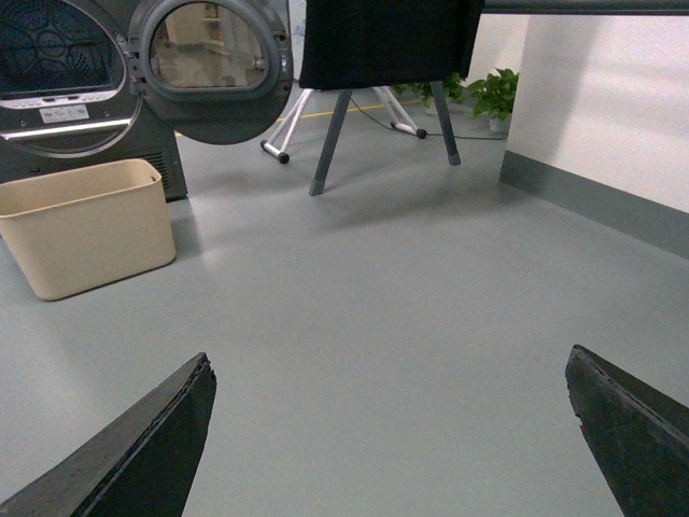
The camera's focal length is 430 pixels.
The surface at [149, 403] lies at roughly 0.080 m from the camera.
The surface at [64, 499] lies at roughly 0.059 m from the camera.
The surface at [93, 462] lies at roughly 0.066 m from the camera.
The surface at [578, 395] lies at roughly 0.097 m from the camera.
